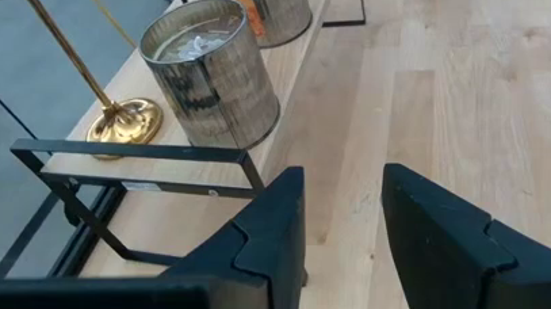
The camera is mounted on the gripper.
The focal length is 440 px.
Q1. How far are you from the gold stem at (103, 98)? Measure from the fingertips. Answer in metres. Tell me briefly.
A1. The gap is 0.307 metres.

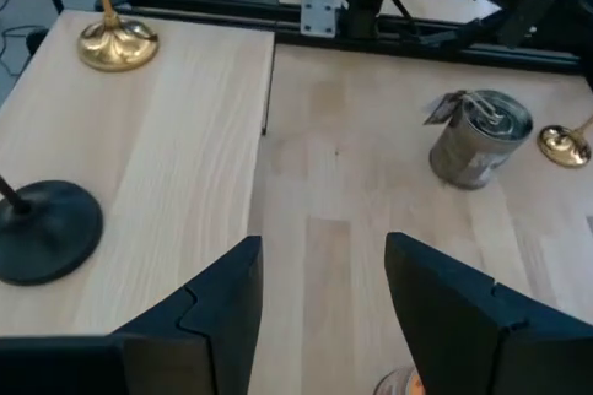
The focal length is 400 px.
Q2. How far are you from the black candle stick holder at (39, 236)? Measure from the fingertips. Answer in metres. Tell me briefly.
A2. The gap is 0.193 metres.

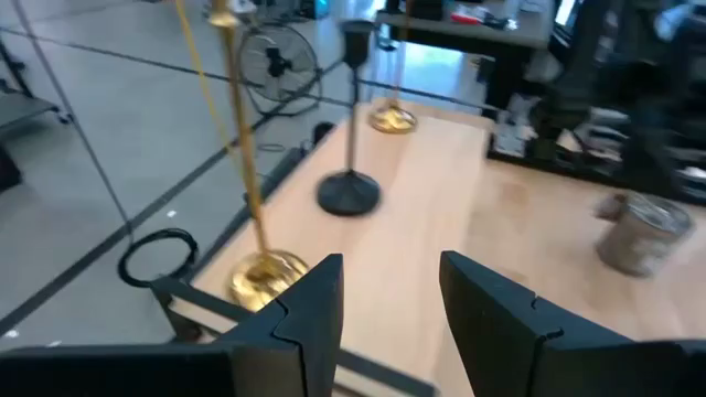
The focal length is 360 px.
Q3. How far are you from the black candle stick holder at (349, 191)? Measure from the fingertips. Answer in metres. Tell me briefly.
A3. The gap is 0.256 metres.

